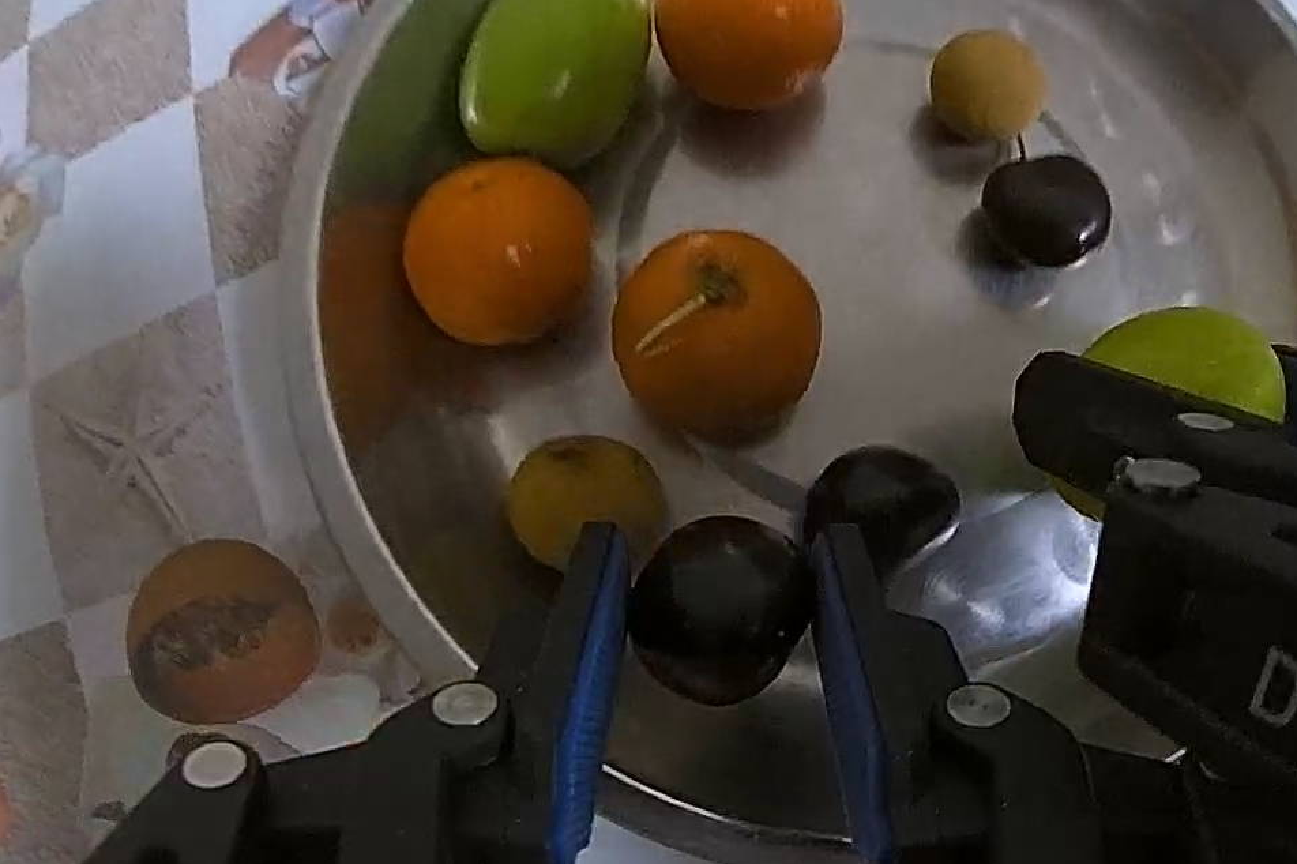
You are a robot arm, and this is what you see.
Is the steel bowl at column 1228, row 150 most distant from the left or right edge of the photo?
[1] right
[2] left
2
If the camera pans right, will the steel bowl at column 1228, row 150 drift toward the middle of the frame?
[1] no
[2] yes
2
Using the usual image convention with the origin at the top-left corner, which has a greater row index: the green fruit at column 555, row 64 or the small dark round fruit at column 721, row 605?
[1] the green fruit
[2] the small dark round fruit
2
